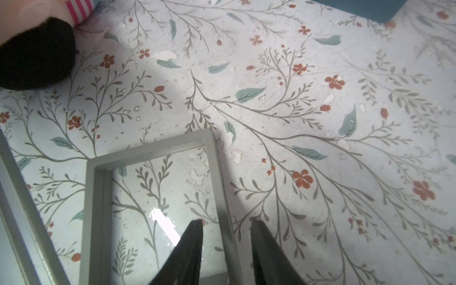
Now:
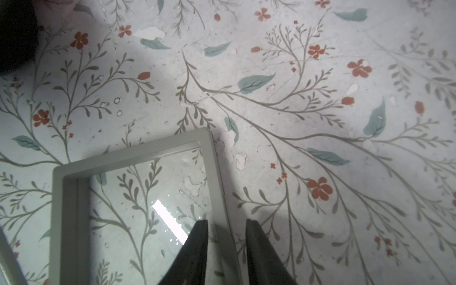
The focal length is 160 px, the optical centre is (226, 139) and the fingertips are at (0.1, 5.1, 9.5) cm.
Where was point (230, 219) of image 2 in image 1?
[228, 204]
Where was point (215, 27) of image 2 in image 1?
[217, 50]
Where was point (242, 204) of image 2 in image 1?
[238, 191]
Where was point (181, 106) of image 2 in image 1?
[189, 113]
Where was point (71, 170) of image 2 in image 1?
[101, 161]
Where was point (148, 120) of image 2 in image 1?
[161, 124]
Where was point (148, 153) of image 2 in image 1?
[162, 148]
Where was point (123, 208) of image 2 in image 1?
[140, 195]
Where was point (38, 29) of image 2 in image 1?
[75, 52]
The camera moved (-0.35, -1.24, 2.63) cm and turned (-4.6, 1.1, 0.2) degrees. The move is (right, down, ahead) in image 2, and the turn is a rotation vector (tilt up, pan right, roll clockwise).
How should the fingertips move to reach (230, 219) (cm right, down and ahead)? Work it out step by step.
In image 1: (228, 204)
Lens distortion: small
With the camera's turn undone = (228, 204) rotated by (4.6, -1.1, -0.2) degrees = (225, 189)
Shift in y = 189 - 219 = -30 px
Pixels from centre = 189 - 139 = 50 px
Depth = (focal length · move down - pixels from centre · move ahead) / shift = (160 · (-1.24) - 50 · 2.63) / (-30) = (-198.4 - 131.5) / (-30) = -329.9 / (-30) = 11.0 cm
Right of the camera ≈ 0.3 cm
Down from the camera ≈ 5.1 cm
From the fingertips = (right, down, depth) - fingertips = (0.3, 5.1, 11.0) - (0.1, 5.1, 9.5) = (0.2, 0.0, 1.5) cm
Between the fingers? maybe
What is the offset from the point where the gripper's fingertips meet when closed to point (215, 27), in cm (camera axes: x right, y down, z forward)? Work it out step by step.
In image 1: (217, 50)
Lens distortion: small
With the camera's turn undone = (217, 50) rotated by (4.6, -1.1, -0.2) degrees = (213, 32)
Shift in y = 32 - 27 = 5 px, too small to triangulate
Depth ≈ 15.0 cm
Right of the camera ≈ -1.0 cm
Down from the camera ≈ -9.9 cm
From the fingertips = (right, down, depth) - fingertips = (-1.0, -9.9, 15.0) - (0.1, 5.1, 9.5) = (-1.1, -15.0, 5.5) cm
Between the fingers? no
